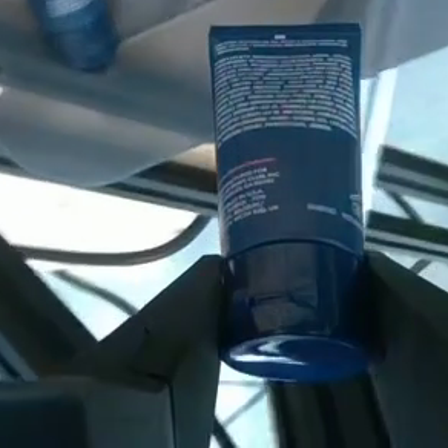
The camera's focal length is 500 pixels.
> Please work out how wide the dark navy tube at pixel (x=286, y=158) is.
I'd estimate 1.1 inches.
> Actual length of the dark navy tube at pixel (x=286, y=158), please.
It's 3.0 inches long.
